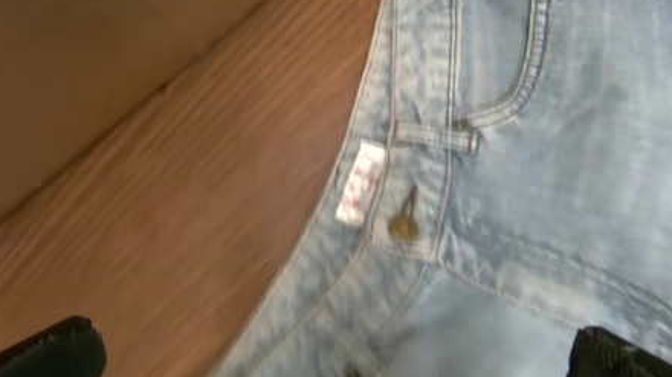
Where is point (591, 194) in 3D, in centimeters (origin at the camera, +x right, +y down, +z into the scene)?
(14.9, 0.3, 28.8)

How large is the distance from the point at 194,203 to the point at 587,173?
24.4 cm

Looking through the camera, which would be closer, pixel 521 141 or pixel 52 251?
pixel 521 141

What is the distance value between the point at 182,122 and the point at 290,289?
13.5 centimetres

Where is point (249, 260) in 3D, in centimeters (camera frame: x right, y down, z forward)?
(-5.5, 4.5, 31.6)

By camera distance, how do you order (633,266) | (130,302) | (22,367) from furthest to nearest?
1. (130,302)
2. (633,266)
3. (22,367)

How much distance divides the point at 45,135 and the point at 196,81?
3.92 inches

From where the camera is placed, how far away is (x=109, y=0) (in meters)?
0.238

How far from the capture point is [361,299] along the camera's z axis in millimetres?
301

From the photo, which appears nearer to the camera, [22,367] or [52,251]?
[22,367]

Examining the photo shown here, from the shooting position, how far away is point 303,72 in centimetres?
33.0

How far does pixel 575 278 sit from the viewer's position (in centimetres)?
28.3

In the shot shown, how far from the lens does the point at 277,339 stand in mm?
305

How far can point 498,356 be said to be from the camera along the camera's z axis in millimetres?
285

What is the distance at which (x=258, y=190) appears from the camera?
1.056 ft

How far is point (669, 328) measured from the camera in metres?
0.273

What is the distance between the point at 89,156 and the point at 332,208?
0.575ft

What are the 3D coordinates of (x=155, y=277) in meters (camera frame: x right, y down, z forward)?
(-0.117, 0.057, 0.323)

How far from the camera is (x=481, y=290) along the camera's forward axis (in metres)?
0.291

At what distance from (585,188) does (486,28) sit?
0.118 meters

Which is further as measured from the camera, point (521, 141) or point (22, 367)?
point (521, 141)

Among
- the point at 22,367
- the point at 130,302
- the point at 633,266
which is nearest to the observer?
the point at 22,367

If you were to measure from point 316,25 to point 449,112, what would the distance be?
0.108 metres
